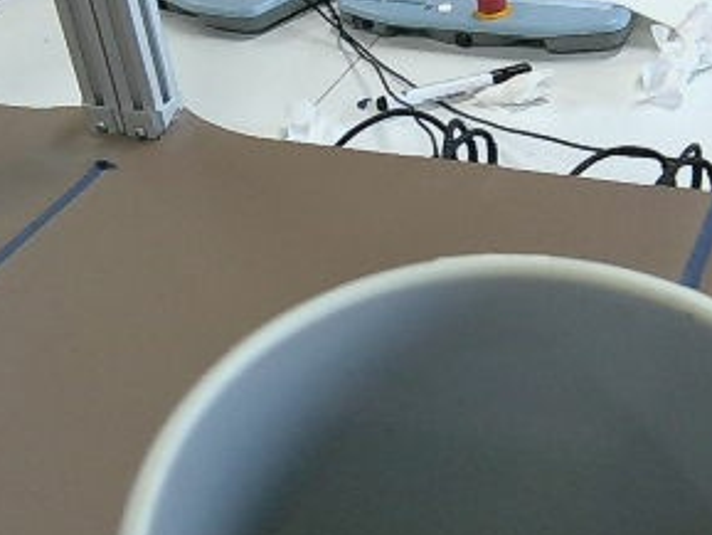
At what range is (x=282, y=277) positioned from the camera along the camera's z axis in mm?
650

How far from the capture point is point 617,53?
1022mm

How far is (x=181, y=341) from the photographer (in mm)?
615

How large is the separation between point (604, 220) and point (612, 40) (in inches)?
16.46

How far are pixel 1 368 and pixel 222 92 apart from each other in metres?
0.503

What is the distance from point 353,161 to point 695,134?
12.34 inches

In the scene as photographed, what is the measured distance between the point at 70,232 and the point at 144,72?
4.72 inches

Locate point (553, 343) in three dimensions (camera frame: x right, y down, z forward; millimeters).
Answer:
(32, 12, 182)

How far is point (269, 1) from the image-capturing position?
1.157 metres

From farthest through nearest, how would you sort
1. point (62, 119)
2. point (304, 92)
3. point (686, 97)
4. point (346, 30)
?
point (346, 30)
point (304, 92)
point (686, 97)
point (62, 119)

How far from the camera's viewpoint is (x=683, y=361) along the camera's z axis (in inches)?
6.98

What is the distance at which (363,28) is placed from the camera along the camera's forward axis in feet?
3.679

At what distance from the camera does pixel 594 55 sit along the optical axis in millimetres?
1023

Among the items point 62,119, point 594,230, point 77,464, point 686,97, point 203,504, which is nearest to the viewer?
point 203,504

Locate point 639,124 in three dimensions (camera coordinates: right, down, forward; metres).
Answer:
(0.231, -0.117, 0.920)

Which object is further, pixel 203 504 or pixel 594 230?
pixel 594 230

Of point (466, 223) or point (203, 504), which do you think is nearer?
point (203, 504)

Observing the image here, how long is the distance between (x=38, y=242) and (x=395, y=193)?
0.736ft

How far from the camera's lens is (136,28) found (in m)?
0.737

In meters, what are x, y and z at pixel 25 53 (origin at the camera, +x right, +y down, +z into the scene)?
(-0.349, -0.227, 1.208)

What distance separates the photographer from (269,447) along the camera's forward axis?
0.176 meters

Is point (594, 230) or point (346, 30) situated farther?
point (346, 30)

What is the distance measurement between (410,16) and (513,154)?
9.40 inches
